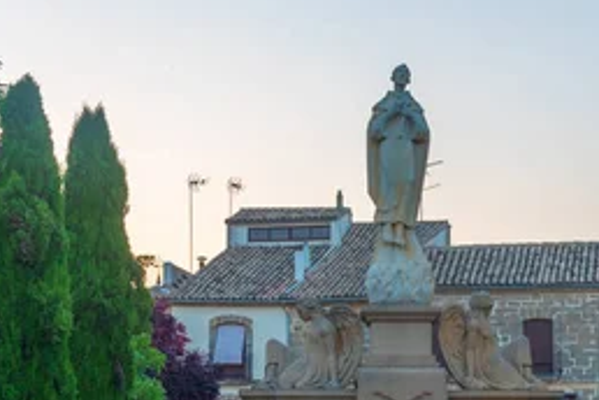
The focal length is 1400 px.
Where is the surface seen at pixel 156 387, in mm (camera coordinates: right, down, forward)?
(-3807, 4988, 37277)

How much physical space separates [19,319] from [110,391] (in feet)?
12.9

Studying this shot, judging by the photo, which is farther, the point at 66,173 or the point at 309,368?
the point at 66,173

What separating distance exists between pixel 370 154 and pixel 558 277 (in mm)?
32908

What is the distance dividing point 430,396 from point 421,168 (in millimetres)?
2650

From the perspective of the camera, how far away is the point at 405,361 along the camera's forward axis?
14.1 meters

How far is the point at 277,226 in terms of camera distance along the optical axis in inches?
2261

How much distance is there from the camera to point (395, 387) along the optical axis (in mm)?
13863

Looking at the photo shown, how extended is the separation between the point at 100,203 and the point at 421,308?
4954mm

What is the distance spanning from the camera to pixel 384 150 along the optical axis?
15.1m

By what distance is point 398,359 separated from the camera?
14.2 m

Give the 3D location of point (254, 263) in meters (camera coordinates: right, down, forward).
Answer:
(-1.75, 2.49, 54.46)

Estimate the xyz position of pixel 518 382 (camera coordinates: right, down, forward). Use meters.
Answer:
(2.25, 1.87, 14.15)

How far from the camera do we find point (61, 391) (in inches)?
510

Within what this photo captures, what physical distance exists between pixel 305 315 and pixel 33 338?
2.97 m

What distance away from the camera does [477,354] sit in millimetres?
14266

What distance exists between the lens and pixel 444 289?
46.8 metres

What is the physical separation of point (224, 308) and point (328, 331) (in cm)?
3752

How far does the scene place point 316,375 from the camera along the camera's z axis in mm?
14371
